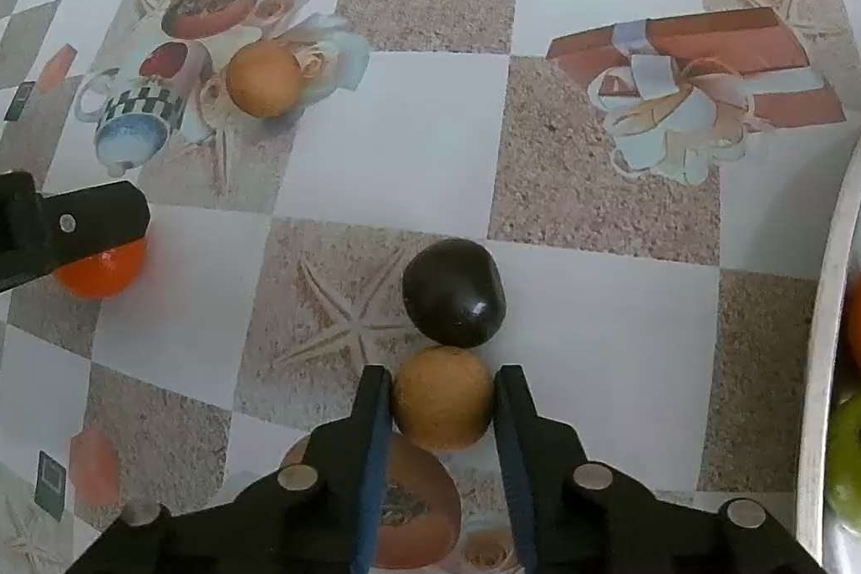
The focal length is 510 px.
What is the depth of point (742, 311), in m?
0.12
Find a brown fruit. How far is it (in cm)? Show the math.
Pixel: (443, 399)
Endpoints: (443, 346), (443, 452)
Apparent span = 452 − 346 = 106 px
Real span ≈ 2.4 cm
Depth = focal length × real span / apparent span = 510 × 2.4 / 106 = 11.5 cm
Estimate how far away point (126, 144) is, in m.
0.17
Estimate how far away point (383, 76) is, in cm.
15.7
